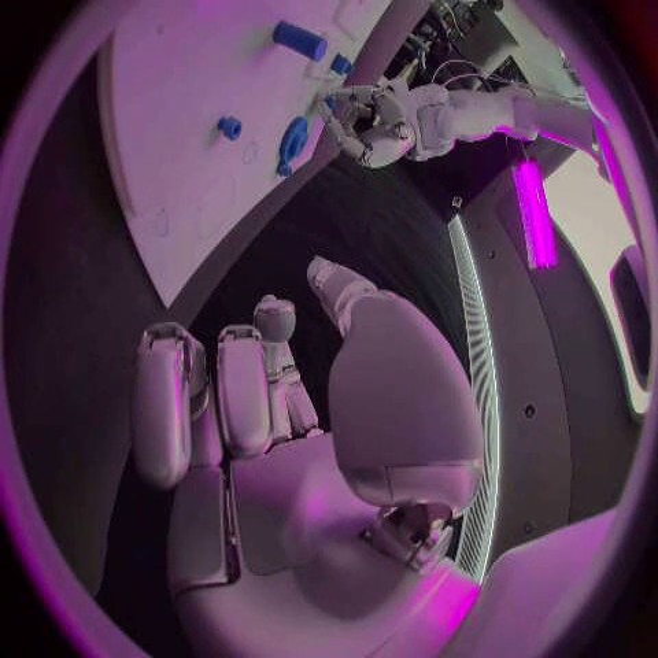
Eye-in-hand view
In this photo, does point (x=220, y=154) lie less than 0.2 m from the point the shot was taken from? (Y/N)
Y
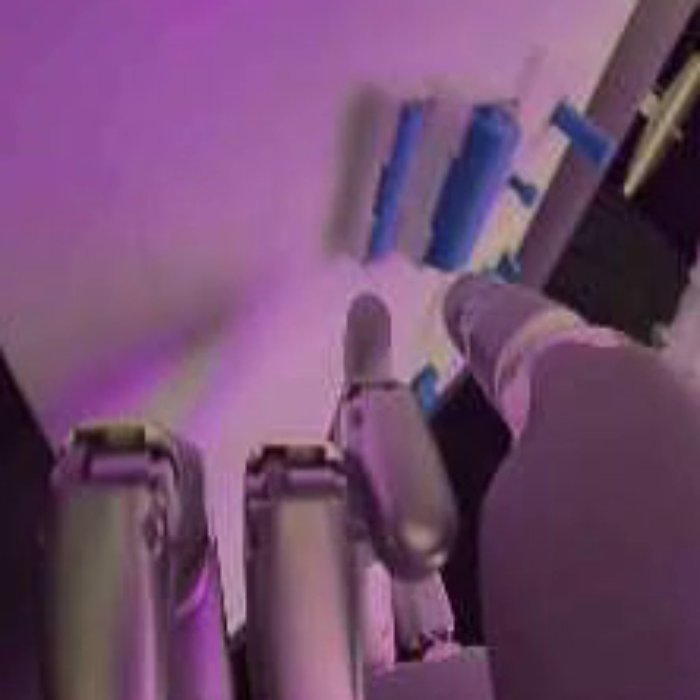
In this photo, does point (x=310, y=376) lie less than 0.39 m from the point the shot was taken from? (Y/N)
Y
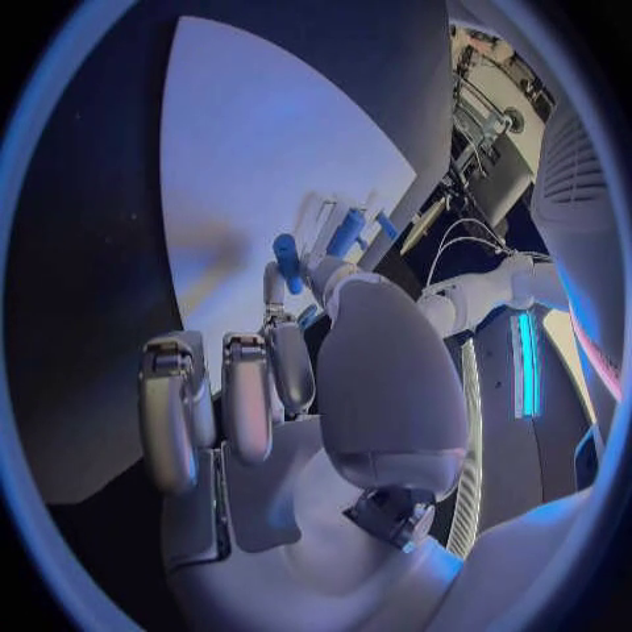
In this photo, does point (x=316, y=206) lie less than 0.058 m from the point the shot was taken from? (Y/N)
N
